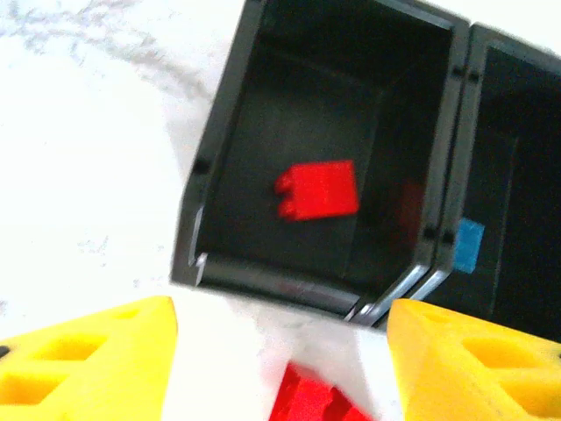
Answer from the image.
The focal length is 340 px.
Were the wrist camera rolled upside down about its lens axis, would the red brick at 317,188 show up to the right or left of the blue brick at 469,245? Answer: right
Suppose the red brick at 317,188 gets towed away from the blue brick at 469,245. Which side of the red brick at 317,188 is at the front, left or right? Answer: left
